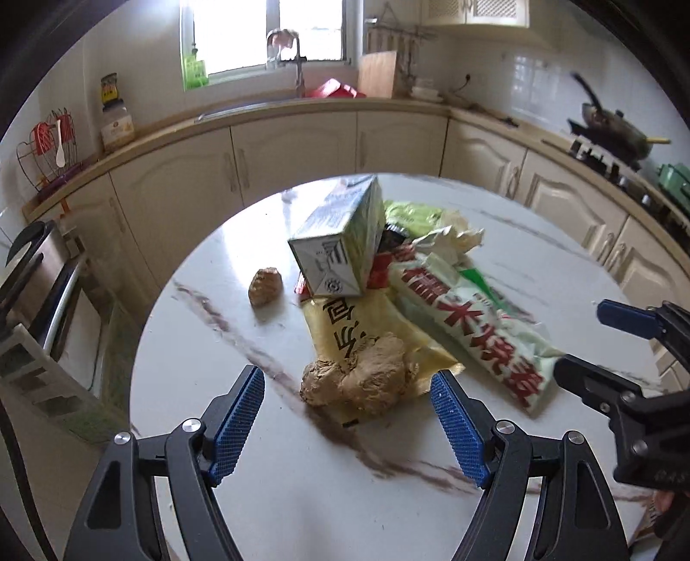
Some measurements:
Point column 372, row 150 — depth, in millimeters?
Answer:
904
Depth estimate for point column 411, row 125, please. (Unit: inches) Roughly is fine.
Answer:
35
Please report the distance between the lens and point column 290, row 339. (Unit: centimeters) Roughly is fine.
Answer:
19
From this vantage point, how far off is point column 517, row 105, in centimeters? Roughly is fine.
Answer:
101
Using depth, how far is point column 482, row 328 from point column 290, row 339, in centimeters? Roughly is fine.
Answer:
14
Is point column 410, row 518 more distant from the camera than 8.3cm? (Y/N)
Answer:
Y
